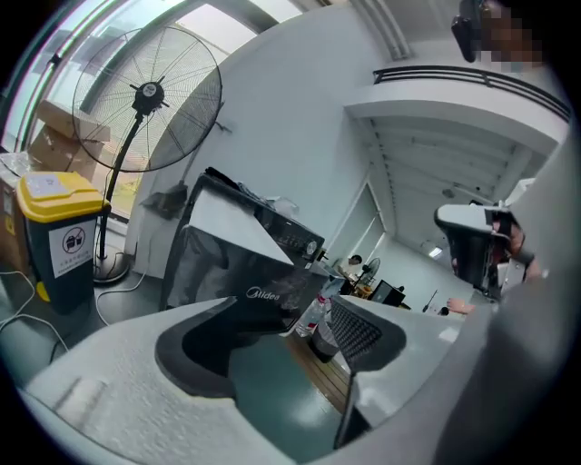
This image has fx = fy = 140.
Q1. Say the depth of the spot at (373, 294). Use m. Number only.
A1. 2.33

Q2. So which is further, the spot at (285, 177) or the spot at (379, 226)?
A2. spot at (379, 226)

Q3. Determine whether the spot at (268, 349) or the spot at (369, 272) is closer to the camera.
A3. spot at (268, 349)

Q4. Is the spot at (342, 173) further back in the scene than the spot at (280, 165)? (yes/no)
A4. yes

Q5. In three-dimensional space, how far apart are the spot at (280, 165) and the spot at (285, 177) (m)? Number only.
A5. 0.13

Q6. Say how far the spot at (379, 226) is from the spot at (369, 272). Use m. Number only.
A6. 1.75

